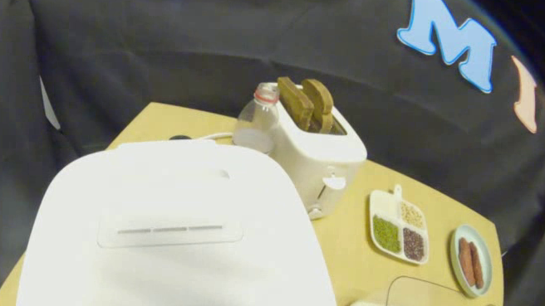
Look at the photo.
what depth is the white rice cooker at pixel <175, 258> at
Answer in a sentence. The white rice cooker at pixel <175, 258> sits about 167 millimeters away.
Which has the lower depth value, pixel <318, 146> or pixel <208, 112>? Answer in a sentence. It looks like pixel <318, 146> is nearer.
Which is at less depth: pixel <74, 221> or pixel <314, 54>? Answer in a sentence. Pretty sure it's pixel <74, 221>.
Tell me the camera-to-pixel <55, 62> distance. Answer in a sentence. That's 554 millimeters.
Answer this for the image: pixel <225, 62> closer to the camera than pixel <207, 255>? no
